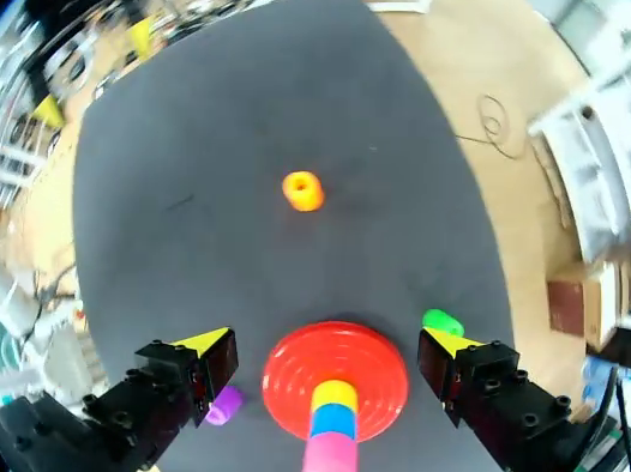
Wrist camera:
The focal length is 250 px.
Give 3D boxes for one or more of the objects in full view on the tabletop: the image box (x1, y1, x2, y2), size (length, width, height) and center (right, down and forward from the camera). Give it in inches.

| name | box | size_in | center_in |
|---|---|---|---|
| orange cup | [282, 171, 324, 212] | [1.4, 1.2, 2.1] | [-0.5, -1.7, 10.5] |

